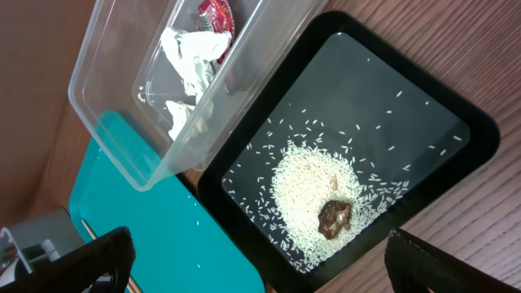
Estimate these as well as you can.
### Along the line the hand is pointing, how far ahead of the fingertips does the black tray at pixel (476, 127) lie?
About 5.7 inches

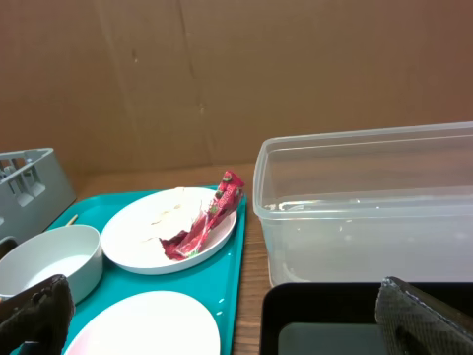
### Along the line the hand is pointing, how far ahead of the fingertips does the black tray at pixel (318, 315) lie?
About 5.4 inches

